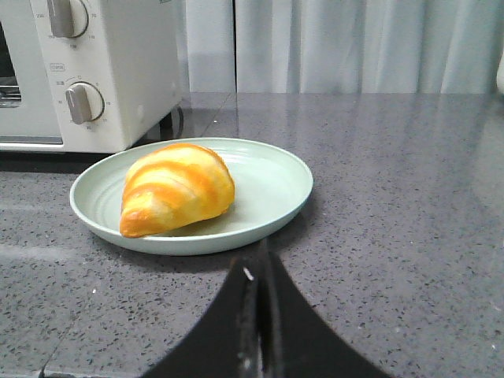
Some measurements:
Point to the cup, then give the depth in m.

No cup in view, so I can't say.

